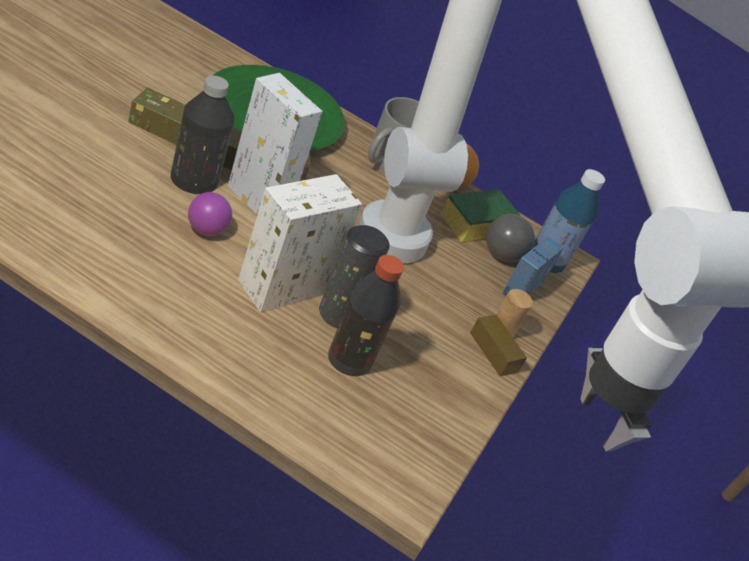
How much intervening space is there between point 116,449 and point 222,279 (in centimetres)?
80.8

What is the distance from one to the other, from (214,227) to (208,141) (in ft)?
0.381

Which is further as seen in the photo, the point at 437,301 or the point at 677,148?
the point at 437,301

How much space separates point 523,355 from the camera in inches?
48.98

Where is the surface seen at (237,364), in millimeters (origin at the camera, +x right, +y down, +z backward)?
(-159, 97, -1127)

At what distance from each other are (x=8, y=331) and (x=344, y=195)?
1136 mm

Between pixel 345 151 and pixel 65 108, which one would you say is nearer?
pixel 65 108

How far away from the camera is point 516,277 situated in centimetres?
134.3

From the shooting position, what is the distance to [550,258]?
134.1cm

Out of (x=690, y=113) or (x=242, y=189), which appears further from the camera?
(x=242, y=189)

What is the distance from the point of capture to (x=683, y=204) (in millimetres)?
781

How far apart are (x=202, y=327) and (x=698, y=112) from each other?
3065mm

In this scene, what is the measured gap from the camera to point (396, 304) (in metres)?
1.105

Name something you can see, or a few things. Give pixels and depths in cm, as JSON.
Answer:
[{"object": "ball", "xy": [509, 238], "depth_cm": 137.4}, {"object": "bottle", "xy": [367, 319], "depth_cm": 110.4}]

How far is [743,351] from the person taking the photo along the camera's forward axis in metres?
2.737

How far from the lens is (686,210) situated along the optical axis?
757 mm

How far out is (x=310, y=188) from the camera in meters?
1.148

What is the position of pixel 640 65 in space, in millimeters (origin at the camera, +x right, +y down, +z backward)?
(231, -187, -844)
